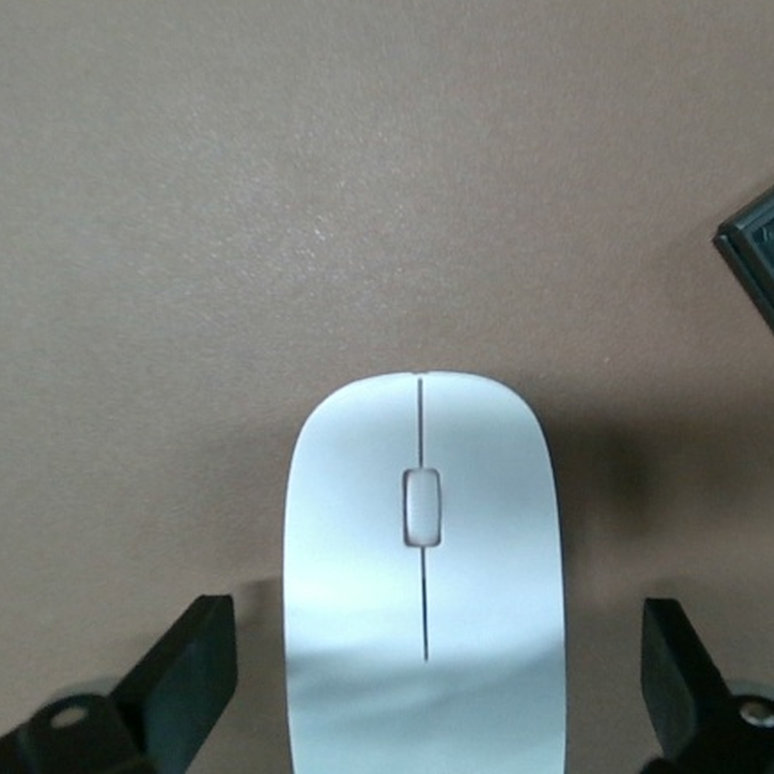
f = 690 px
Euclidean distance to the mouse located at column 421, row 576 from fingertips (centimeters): 2.4
